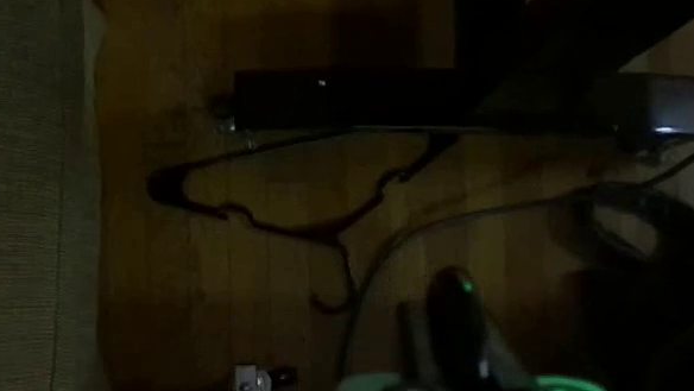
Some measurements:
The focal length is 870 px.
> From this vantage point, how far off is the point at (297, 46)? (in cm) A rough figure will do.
Around 119 cm
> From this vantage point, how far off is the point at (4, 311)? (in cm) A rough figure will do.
Around 64 cm
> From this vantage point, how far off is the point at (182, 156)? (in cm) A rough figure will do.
Around 116 cm
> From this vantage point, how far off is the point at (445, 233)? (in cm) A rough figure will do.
Around 119 cm
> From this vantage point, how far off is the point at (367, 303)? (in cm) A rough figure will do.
Around 116 cm
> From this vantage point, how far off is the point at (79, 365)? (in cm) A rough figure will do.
Around 72 cm
